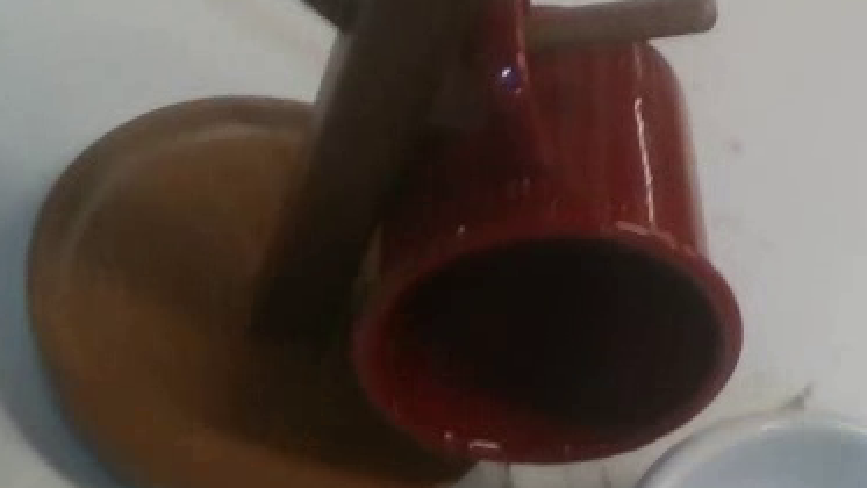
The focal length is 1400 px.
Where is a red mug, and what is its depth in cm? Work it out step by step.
Position in the image: (547, 321)
Endpoints: (484, 459), (663, 58)
Size in pixels = sqrt((663 - 484)**2 + (459 - 58)**2) = 439 px
Real size ~ 12.1 cm
Depth = focal length * real size / size in pixels = 1400 * 12.1 / 439 = 38.6 cm
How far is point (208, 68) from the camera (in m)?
0.477
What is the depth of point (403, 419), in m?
0.370
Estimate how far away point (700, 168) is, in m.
0.537
